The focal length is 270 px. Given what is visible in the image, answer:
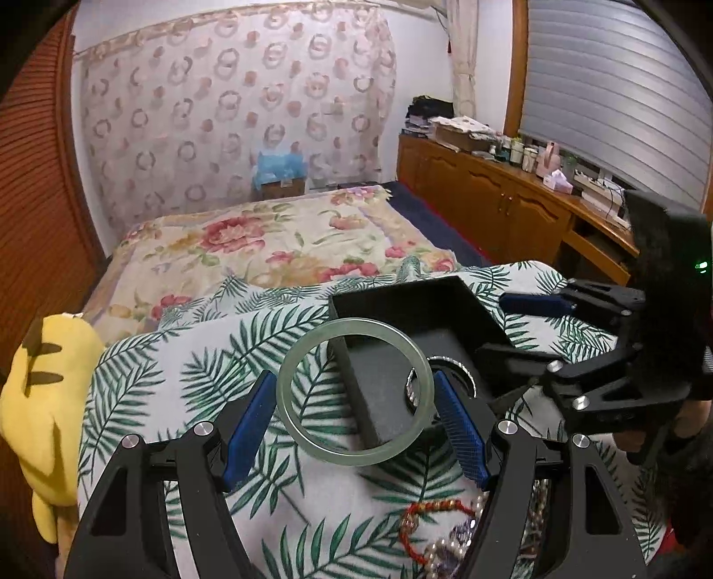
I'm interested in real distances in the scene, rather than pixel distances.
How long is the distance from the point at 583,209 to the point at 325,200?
124.5 centimetres

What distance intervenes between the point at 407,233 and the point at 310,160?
4.015 feet

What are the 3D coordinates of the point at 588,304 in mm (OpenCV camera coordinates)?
(165, 1, 143)

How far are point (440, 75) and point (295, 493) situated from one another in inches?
101.49

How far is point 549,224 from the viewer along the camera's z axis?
104.2 centimetres

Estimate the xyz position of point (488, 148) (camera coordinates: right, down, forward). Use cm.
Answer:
(84.6, -99.1, 139.7)

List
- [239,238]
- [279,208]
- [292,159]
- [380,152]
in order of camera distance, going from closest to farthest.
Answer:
[239,238] → [279,208] → [292,159] → [380,152]

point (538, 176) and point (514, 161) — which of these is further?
point (514, 161)

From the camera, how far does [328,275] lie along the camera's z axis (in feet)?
2.589

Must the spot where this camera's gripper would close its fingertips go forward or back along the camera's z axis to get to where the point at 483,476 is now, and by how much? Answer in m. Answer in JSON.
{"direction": "back", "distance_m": 0.073}

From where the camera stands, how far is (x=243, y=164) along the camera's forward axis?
163.4cm

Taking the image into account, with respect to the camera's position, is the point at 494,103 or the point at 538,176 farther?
the point at 494,103

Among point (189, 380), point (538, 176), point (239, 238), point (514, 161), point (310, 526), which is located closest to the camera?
point (310, 526)

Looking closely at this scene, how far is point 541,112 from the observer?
1.151 metres

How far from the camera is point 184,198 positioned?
1.574 m

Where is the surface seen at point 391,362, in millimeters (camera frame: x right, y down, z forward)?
(32, 53, 240)

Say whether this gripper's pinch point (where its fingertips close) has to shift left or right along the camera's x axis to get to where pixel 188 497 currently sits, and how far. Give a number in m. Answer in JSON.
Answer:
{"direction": "left", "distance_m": 0.041}

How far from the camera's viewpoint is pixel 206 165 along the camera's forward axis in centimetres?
151.3

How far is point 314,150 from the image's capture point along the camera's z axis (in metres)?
1.772

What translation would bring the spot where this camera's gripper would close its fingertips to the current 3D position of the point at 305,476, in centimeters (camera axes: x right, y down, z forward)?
(-3.5, 8.8, 3.4)

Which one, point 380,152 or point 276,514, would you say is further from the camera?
point 380,152

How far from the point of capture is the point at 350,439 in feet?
0.620

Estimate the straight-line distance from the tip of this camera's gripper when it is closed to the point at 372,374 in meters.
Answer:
0.103

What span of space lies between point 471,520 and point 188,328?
1.035 feet

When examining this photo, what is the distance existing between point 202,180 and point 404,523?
206.7 cm

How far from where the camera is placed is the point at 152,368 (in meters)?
0.216

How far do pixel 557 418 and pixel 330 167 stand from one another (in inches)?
81.58
